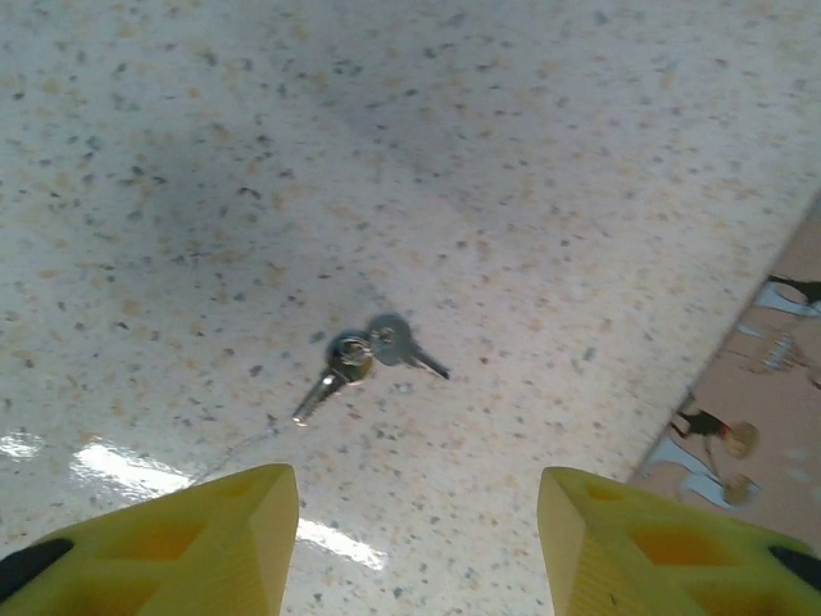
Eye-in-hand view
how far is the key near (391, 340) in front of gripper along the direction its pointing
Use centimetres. About 6 centimetres along the axis.
